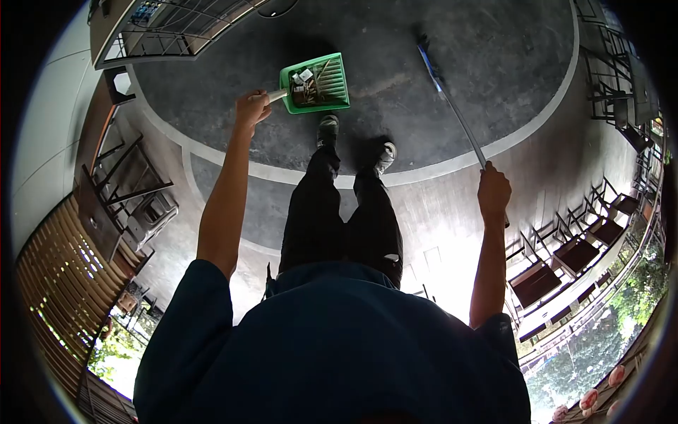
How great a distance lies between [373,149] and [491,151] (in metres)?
0.769

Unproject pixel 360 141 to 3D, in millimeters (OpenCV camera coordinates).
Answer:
(88, -389, 1133)

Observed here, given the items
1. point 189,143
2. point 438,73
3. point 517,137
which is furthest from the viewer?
point 189,143

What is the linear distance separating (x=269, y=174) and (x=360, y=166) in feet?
1.846

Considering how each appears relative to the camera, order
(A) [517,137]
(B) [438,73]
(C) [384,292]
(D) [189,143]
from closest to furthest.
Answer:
(C) [384,292], (B) [438,73], (A) [517,137], (D) [189,143]

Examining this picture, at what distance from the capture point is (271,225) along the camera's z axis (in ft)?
5.681

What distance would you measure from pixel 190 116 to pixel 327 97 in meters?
0.911

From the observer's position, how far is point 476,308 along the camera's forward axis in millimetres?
320

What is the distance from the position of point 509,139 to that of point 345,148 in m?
1.085

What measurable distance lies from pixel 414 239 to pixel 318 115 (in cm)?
137.1

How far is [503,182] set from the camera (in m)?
0.345

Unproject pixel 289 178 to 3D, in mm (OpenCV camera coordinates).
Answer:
(-326, -208, 1273)

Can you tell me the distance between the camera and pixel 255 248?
190.2cm

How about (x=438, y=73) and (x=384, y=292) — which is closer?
(x=384, y=292)

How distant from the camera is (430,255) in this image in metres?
2.040

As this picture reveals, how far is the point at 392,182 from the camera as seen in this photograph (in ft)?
4.278

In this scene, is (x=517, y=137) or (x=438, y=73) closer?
(x=438, y=73)

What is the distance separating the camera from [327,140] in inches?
43.50

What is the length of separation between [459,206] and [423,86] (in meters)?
1.150

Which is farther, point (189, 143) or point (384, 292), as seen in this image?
point (189, 143)

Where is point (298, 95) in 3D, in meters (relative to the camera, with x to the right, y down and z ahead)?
(-0.232, -0.604, 0.988)

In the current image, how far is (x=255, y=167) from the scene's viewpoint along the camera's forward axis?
1262 mm

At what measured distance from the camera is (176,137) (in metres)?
1.168
